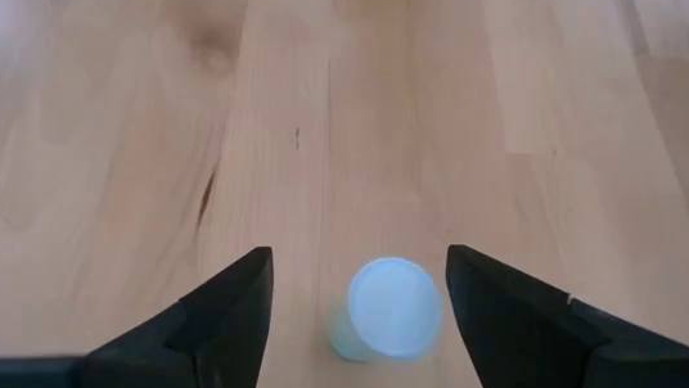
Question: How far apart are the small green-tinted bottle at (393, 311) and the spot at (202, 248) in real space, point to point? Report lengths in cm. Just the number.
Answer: 9.6

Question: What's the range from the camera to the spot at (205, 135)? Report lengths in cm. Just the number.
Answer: 19.7

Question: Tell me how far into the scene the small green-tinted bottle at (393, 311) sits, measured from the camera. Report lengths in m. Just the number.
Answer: 0.114

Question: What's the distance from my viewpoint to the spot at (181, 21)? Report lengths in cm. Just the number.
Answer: 22.4

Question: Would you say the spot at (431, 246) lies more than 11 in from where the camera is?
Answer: no

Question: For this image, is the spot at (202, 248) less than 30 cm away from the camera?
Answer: yes

